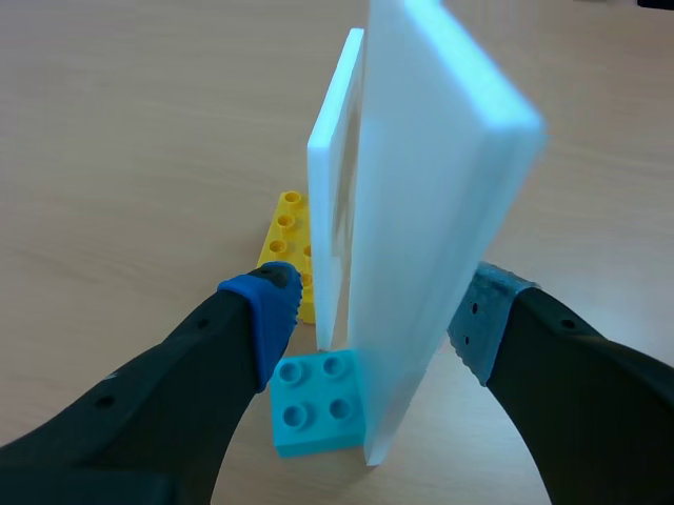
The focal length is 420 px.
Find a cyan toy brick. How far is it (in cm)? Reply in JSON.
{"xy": [317, 404], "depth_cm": 14.8}
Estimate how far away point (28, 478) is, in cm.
5.0
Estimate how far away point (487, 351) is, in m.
0.114
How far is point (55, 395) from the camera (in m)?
0.167
